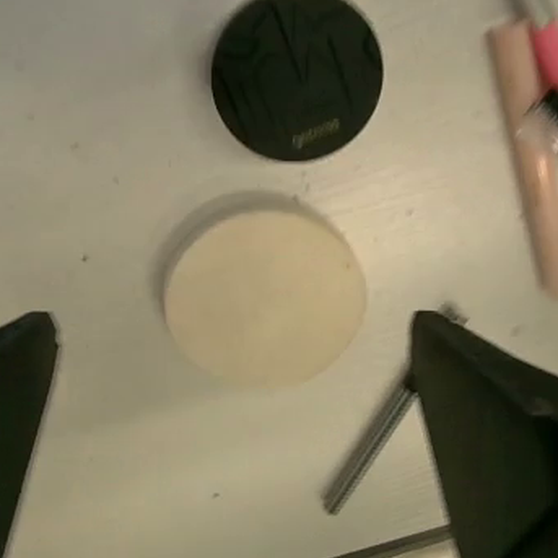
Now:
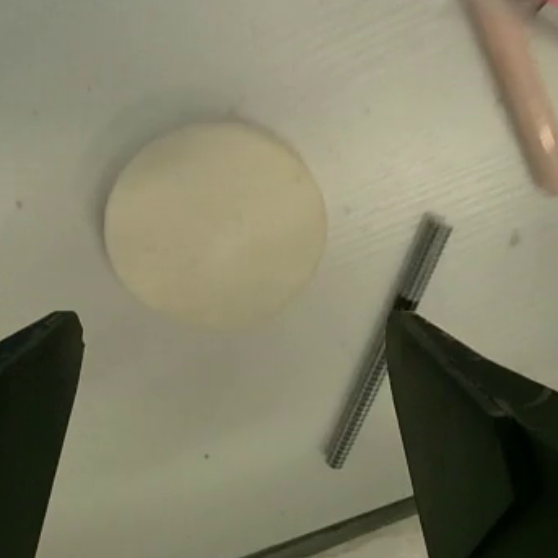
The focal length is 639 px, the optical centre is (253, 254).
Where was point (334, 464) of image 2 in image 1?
[332, 510]
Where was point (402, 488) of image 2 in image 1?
[384, 534]
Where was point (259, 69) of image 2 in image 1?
[325, 166]
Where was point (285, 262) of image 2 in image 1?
[321, 335]
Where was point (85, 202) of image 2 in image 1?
[147, 263]
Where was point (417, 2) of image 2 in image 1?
[470, 127]
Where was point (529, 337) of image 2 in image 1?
hidden
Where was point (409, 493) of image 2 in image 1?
[389, 539]
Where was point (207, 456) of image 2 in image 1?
[216, 495]
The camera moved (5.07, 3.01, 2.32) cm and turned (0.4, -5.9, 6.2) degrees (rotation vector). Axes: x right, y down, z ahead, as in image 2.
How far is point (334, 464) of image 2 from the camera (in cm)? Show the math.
Same point in image 1: (332, 510)
Lens distortion: small
Corrected for the turn = (332, 510) rotated by (-0.4, 5.9, -6.2) degrees = (428, 507)
Parallax in x = 428 − 334 = 94 px
Pixels from centre = 428 − 253 = 175 px
Depth = (focal length × move right − pixels from centre × move ahead) / parallax = (639 × 5.07 − 175 × 2.32) / 94 = (3239.73 − 406) / 94 = 2833.73 / 94 = 30.1 cm
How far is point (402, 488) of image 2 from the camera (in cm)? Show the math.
Same point in image 1: (384, 534)
Lens distortion: small
Corrected for the turn = (384, 534) rotated by (-0.4, 5.9, -6.2) degrees = (486, 528)
Parallax in x = 486 − 402 = 84 px
Pixels from centre = 486 − 253 = 233 px
Depth = (focal length × move right − pixels from centre × move ahead) / parallax = (639 × 5.07 − 233 × 2.32) / 84 = (3239.73 − 540.56) / 84 = 2699.17 / 84 = 32.1 cm
